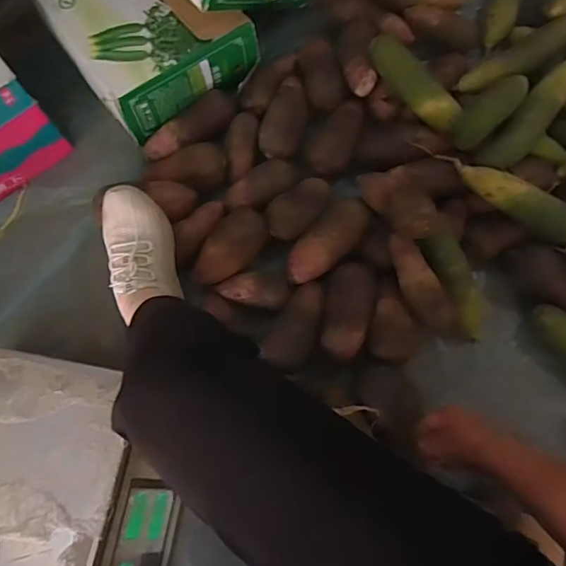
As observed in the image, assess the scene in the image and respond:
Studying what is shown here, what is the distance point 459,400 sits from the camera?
780mm

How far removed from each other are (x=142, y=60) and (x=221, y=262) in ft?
1.15

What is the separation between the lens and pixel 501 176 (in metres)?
0.74

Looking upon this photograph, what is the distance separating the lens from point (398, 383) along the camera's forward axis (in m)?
0.72

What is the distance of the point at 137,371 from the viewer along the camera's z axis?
396 mm

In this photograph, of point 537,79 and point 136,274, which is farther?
point 537,79

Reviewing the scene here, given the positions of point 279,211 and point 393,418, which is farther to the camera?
point 279,211

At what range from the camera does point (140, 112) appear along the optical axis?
30.80 inches

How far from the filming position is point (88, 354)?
2.536 feet

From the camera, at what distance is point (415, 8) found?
0.87 meters

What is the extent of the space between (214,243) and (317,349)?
227 millimetres

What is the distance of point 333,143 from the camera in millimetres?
761

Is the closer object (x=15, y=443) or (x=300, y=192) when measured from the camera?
(x=15, y=443)

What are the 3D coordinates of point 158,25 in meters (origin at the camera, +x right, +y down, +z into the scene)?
(-0.205, -0.425, 0.769)

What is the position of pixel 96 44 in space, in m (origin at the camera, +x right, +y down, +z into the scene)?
(-0.300, -0.383, 0.750)

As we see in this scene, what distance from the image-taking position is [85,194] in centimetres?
81.8

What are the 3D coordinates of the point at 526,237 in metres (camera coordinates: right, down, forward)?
(0.375, -0.071, 0.743)

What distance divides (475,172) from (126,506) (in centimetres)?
69.9

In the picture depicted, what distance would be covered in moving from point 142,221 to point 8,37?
615mm

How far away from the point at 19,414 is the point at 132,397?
354 mm

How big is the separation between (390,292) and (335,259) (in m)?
0.10
